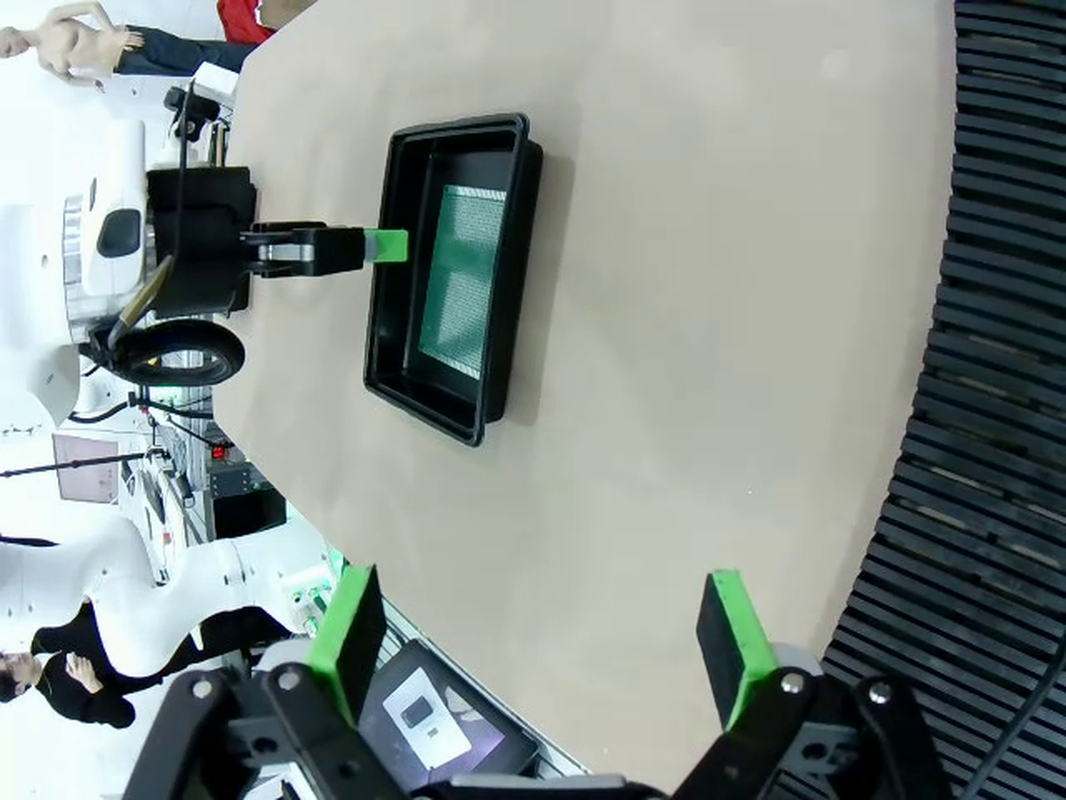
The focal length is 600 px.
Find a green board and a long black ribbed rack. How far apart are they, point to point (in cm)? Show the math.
Green board: at (472, 212), depth: about 37.2 cm
Long black ribbed rack: at (956, 604), depth: about 16.6 cm
Offset in the image plane: about 27.4 cm
Depth offset = 37.2 - 16.6 = 20.6 cm
Total distance = sqrt(offset in the image plane^2 + depth offset^2) = sqrt(27.4^2 + 20.6^2) = 34.3 cm
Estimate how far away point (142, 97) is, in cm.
243.3
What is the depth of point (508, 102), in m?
0.340
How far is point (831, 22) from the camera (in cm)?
19.5
